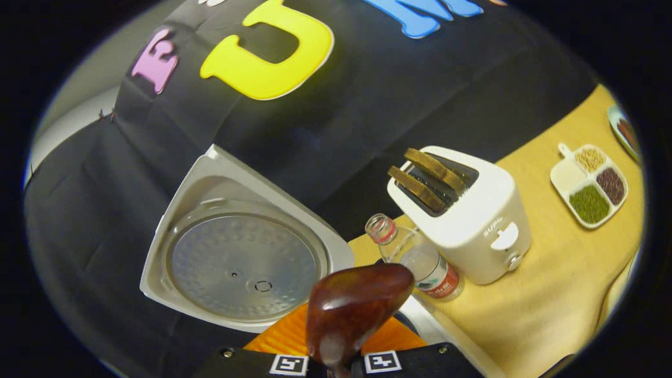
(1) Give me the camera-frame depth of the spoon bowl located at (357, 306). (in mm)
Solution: 55
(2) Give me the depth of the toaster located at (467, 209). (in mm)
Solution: 184
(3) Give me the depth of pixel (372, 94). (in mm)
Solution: 429
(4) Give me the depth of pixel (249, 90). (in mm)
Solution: 443
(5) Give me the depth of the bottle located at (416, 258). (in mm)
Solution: 204
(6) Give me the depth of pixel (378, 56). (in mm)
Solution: 374
